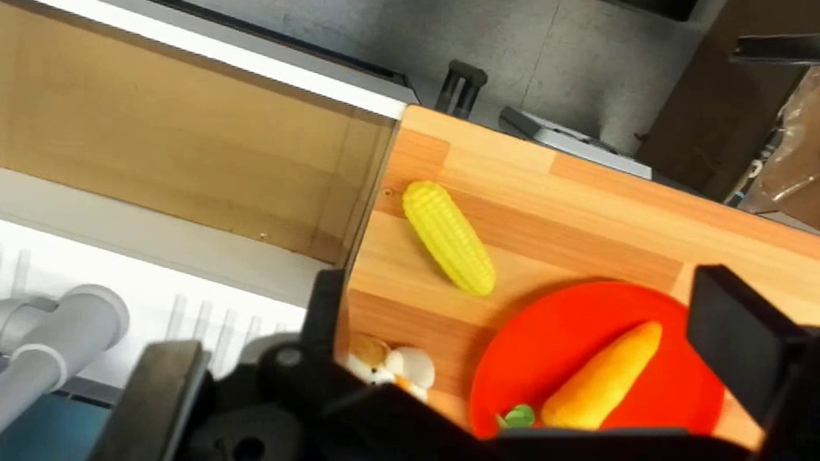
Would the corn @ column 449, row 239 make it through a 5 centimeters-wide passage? yes
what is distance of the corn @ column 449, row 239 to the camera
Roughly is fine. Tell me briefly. 42 centimeters or so.
